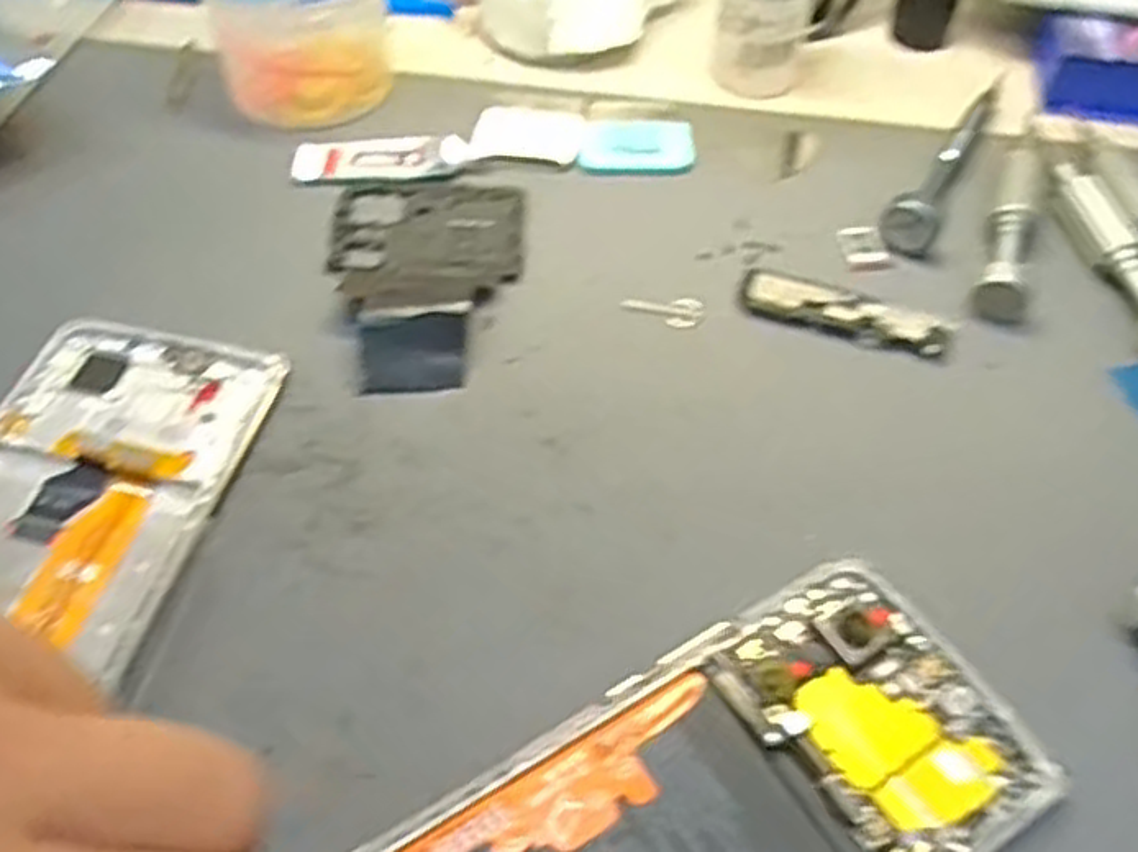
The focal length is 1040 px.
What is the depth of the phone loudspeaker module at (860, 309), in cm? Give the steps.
Edges: (740, 286), (950, 341)
Physical size across the view ~ 6.7 cm
Apparent size = sqrt((950 - 740)**2 + (341 - 286)**2) = 217 px
Depth = focal length * physical size / apparent size = 1040 * 6.7 / 217 = 32.1 cm
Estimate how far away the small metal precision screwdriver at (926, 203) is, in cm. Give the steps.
Edges: (997, 78), (915, 259)
Physical size across the view ~ 7.0 cm
Apparent size = sqrt((997 - 915)**2 + (259 - 78)**2) = 199 px
Depth = focal length * physical size / apparent size = 1040 * 7.0 / 199 = 36.6 cm
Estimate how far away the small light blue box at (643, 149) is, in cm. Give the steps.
Edges: (579, 149), (696, 149)
Physical size across the view ~ 4.2 cm
Apparent size = 696 - 579 = 117 px
Depth = focal length * physical size / apparent size = 1040 * 4.2 / 117 = 37.3 cm
